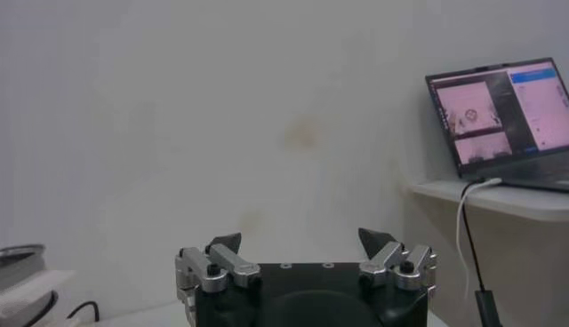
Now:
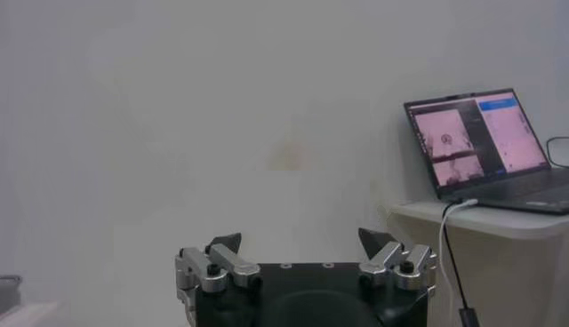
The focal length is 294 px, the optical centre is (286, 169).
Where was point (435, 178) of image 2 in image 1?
[456, 156]
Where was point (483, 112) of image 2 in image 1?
[514, 85]
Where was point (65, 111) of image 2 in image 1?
[81, 89]
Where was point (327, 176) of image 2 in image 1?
[342, 153]
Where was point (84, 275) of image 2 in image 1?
[105, 246]
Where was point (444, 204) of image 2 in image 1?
[465, 184]
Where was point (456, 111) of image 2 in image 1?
[484, 84]
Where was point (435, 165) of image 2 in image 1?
[457, 142]
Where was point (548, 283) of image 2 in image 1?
out of view
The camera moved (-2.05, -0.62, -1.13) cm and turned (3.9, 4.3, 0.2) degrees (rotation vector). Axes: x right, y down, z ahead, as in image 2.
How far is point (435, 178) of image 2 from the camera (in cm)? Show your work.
In image 1: (456, 156)
Lens distortion: small
With the camera's turn undone = (456, 156) rotated by (-3.9, -4.3, -0.2) degrees = (428, 176)
Disparity in x = 428 - 435 = -7 px, too small to triangulate
Estimated depth ≈ 67.5 cm
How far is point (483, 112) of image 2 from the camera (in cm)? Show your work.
In image 1: (514, 85)
Lens distortion: small
With the camera's turn undone = (514, 85) rotated by (-3.9, -4.3, -0.2) degrees = (477, 109)
Disparity in x = 477 - 483 = -6 px, too small to triangulate
Estimated depth ≈ 76.8 cm
